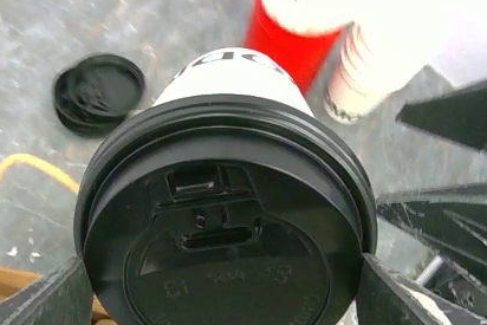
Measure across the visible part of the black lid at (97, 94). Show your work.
Real size ≈ 11.5 cm
Opposite edges: (59, 120), (137, 68)
Apparent size = sqrt((137 - 59)^2 + (120 - 68)^2) = 94 px
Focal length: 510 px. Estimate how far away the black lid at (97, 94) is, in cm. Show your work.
Distance from the camera = focal length * real size / apparent size = 510 * 11.5 / 94 = 62.4 cm
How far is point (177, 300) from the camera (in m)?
0.14
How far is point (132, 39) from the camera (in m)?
0.69
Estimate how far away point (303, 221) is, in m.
0.13
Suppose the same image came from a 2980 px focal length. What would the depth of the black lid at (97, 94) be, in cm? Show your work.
Distance from the camera = focal length * real size / apparent size = 2980 * 11.5 / 94 = 364.6 cm
